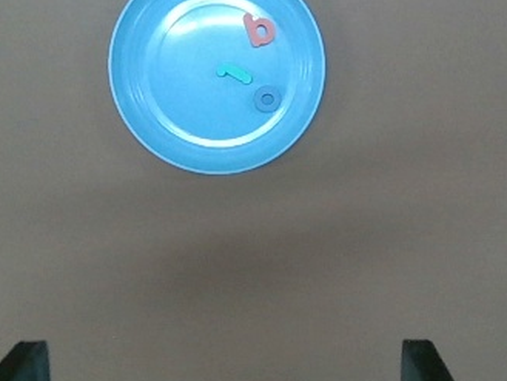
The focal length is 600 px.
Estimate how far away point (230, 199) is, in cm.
58.8
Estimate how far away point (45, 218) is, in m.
0.584
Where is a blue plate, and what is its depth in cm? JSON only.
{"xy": [218, 54], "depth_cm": 56.3}
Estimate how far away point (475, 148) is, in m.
0.590
